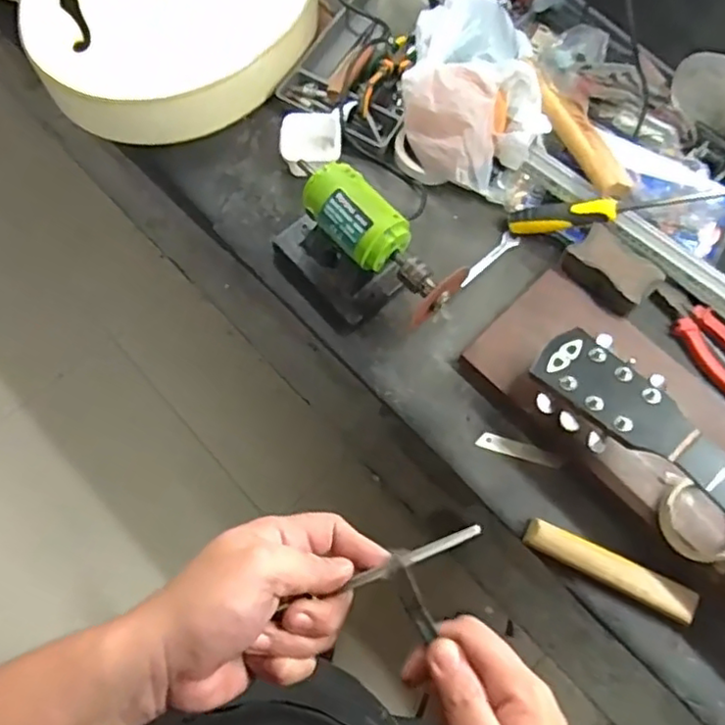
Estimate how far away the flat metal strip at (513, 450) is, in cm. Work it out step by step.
Opposite edges: (477, 438), (562, 462)
True size ≈ 10.2 cm
Size in pixels = √((562 - 477)² + (462 - 438)²) = 88 px
Focal length ≈ 640 px
Distance = focal length · true size / size in pixels = 640 · 10.2 / 88 = 74.2 cm
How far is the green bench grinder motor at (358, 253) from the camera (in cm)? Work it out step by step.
Opposite edges: (299, 162), (451, 298)
True size ≈ 23.6 cm
Size in pixels = √((451 - 299)² + (298 - 162)²) = 204 px
Distance = focal length · true size / size in pixels = 640 · 23.6 / 204 = 74.0 cm
